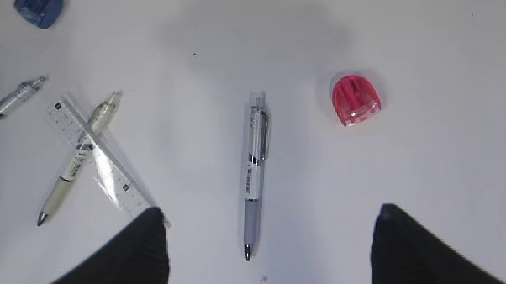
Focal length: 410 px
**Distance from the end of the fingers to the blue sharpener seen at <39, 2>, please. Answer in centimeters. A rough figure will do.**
approximately 38 cm

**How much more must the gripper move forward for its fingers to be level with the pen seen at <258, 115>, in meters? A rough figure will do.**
approximately 0.24 m

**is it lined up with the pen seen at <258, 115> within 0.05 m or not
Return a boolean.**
false

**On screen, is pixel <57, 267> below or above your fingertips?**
below

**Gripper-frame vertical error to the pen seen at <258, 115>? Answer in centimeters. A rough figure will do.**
down by 7 cm

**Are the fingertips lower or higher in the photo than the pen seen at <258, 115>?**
lower

